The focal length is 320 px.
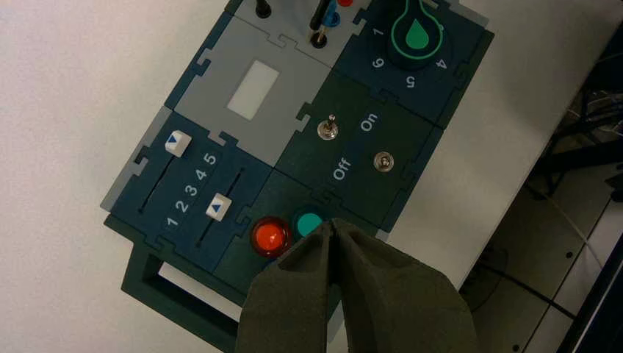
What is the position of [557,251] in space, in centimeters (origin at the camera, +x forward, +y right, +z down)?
(44.3, 34.7, 10.2)

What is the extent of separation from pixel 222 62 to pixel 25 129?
0.26 m

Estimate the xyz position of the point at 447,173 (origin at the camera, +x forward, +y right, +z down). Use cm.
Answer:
(34.4, 14.8, -0.6)

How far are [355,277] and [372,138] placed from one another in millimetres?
182

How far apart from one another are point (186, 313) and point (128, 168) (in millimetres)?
127

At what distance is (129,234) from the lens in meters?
0.26

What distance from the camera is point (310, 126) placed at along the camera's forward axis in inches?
10.48

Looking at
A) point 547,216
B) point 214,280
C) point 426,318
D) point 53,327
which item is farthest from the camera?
point 547,216

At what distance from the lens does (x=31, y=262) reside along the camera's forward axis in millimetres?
339

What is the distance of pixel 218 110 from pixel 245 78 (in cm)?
3.6

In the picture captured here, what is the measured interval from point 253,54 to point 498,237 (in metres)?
0.54

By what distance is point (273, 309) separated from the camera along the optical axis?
0.234 ft

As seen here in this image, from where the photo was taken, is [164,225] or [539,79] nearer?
[164,225]

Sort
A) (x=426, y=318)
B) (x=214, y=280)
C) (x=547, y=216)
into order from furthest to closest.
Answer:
(x=547, y=216) → (x=214, y=280) → (x=426, y=318)

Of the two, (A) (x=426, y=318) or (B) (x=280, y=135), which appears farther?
(B) (x=280, y=135)

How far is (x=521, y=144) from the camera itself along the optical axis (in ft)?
1.14

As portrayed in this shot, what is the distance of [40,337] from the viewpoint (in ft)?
1.09

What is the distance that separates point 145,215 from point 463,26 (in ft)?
1.03

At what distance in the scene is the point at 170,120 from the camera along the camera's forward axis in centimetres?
26.7

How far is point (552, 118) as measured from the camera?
351 mm

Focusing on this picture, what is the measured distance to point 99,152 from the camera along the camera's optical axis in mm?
351

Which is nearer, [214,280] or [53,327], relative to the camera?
[214,280]

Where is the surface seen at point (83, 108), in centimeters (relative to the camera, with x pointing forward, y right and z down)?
(35.5, -25.6, -7.9)
